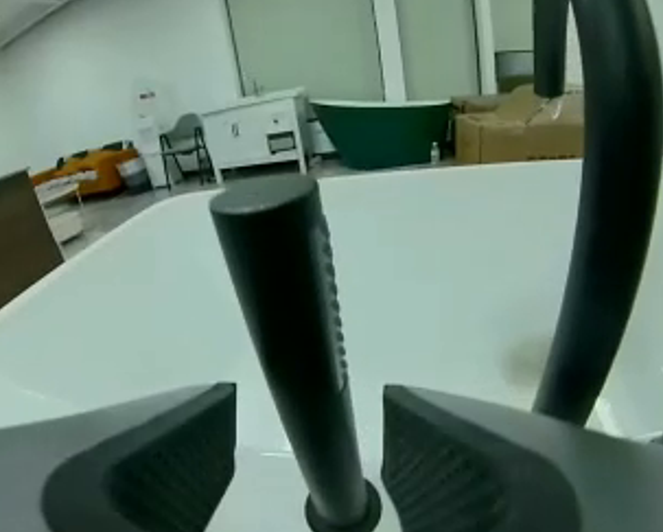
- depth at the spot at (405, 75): 3.05 meters
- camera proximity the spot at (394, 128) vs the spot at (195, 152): the spot at (394, 128)
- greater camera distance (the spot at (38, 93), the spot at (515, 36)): the spot at (38, 93)
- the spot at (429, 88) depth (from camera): 3.09 meters
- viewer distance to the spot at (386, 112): 2.66 meters
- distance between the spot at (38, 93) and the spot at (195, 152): 2.87 meters
